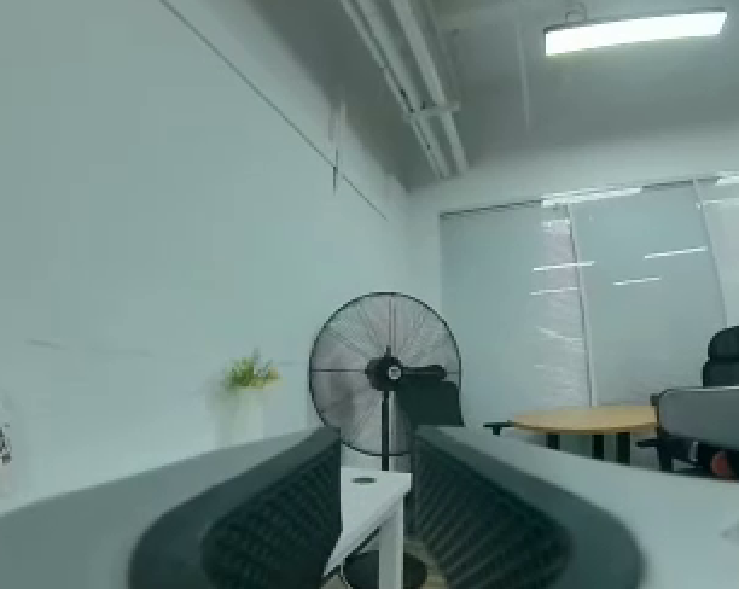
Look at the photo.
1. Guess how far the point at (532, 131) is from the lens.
Somewhere near 2.9 m.
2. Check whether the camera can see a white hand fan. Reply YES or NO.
NO
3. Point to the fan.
(382, 356)
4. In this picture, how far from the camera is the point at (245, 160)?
Roughly 1.3 m.
